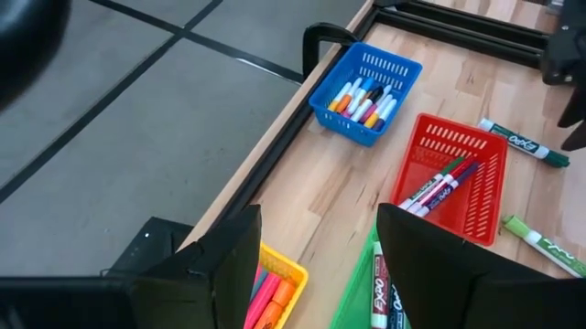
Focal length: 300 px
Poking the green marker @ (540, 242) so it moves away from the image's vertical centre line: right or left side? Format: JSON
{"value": "left"}
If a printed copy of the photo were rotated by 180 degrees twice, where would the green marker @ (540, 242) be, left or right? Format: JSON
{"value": "right"}
